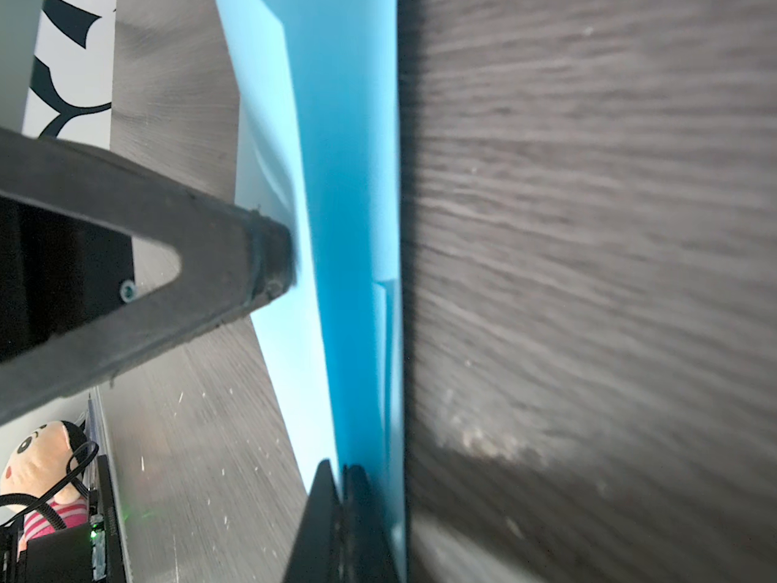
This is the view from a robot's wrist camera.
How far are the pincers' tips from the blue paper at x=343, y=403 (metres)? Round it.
About 0.02 m straight-line.
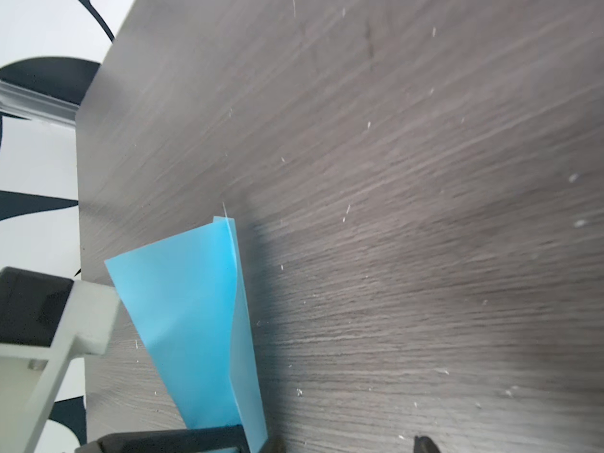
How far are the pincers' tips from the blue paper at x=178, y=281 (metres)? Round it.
About 0.13 m straight-line.
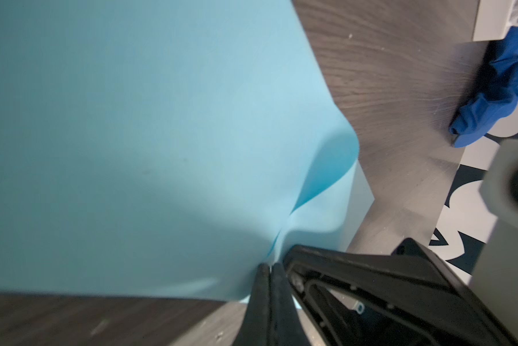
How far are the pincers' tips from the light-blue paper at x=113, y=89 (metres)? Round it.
About 0.09 m straight-line.
